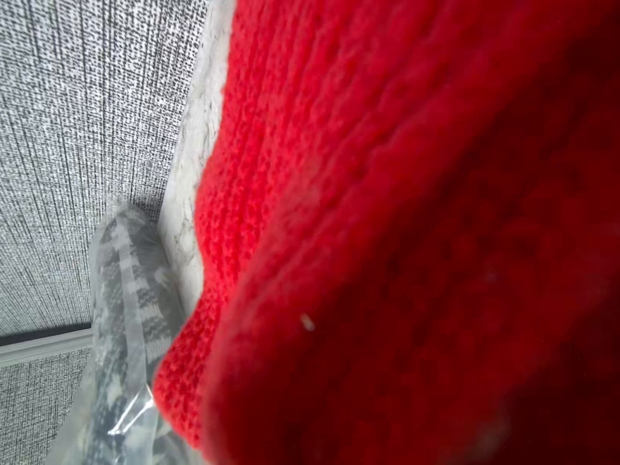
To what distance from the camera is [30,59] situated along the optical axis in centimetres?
21.2

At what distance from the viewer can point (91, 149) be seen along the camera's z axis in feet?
0.97

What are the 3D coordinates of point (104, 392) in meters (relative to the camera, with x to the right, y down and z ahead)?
(-0.165, 0.119, 0.208)

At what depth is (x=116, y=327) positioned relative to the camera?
0.768 ft

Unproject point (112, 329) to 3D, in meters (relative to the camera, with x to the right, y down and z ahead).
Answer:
(-0.179, 0.082, 0.236)

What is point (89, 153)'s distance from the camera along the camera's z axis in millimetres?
299

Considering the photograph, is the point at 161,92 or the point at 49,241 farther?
the point at 49,241

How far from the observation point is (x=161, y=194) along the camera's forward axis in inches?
15.13

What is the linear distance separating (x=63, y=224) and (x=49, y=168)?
11.5 cm

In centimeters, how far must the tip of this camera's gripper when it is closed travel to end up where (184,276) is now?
19.8

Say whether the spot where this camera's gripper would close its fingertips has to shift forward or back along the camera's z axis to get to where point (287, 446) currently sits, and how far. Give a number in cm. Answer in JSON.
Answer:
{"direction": "back", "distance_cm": 3.5}

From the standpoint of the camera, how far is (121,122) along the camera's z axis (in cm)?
27.9

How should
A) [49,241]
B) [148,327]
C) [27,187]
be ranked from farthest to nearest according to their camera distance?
1. [49,241]
2. [27,187]
3. [148,327]

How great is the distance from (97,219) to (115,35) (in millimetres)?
272

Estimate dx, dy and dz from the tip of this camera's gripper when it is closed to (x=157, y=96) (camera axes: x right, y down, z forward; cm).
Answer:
(-15.8, -18.1, 17.0)

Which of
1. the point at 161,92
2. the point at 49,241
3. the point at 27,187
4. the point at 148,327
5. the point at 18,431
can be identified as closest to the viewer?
the point at 148,327

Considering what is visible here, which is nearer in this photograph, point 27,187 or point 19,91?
point 19,91

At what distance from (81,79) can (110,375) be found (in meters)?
0.24

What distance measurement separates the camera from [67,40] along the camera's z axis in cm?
20.9

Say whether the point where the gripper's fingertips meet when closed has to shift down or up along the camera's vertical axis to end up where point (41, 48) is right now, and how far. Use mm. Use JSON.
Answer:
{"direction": "up", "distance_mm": 190}

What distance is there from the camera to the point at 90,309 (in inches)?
25.73

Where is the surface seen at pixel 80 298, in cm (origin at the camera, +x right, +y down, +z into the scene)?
(-52.3, 14.0, 58.8)

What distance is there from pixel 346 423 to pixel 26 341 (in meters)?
0.97

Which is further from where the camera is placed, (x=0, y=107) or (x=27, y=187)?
(x=27, y=187)

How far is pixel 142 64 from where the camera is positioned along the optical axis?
239 mm

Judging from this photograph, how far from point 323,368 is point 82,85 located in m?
0.32

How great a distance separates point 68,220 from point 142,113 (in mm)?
226
